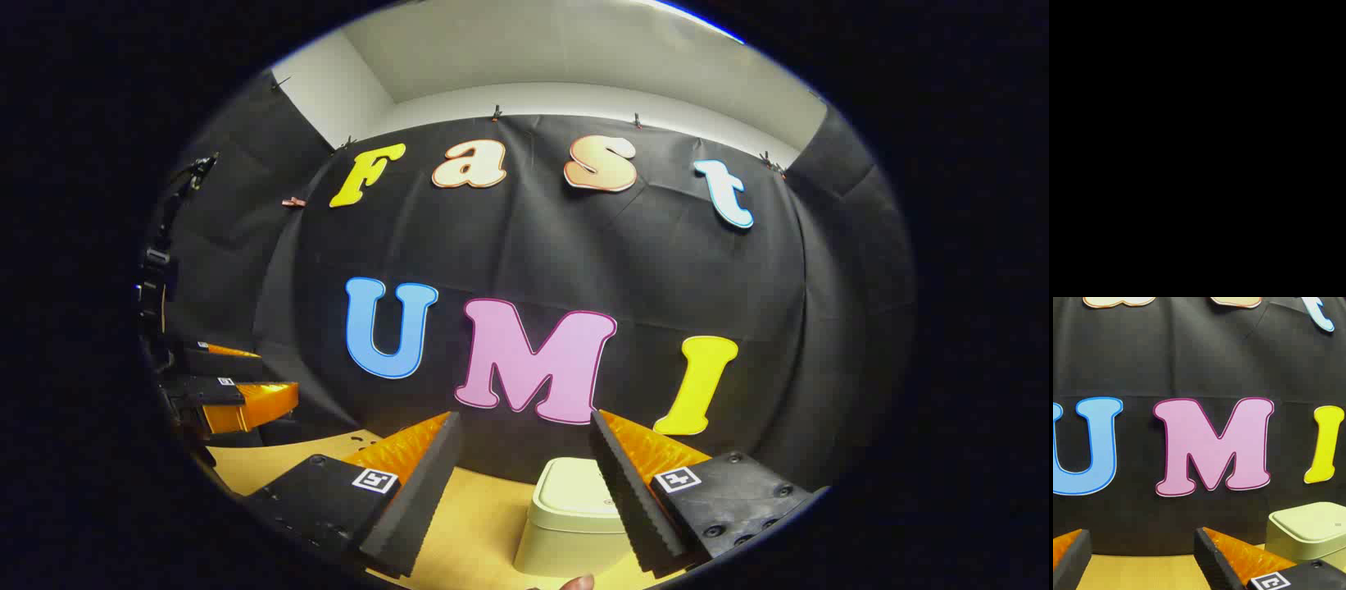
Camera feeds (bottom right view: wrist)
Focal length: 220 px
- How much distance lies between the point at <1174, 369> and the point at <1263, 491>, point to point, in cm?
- ~50.4 cm
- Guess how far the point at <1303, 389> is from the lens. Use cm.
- ~69.5 cm
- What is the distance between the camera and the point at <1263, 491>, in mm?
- ~691 mm
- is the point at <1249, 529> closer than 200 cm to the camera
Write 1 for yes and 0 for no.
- 1
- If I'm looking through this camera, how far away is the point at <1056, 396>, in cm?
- ~49.3 cm
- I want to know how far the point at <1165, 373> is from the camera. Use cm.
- ~57.5 cm
